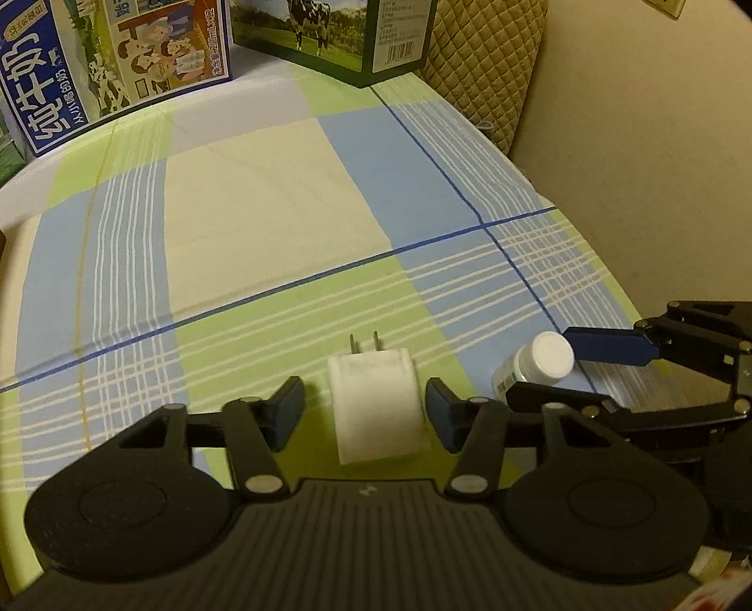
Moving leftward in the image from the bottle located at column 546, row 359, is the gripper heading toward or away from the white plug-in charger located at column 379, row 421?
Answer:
Toward
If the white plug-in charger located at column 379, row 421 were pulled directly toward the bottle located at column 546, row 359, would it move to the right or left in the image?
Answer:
Right
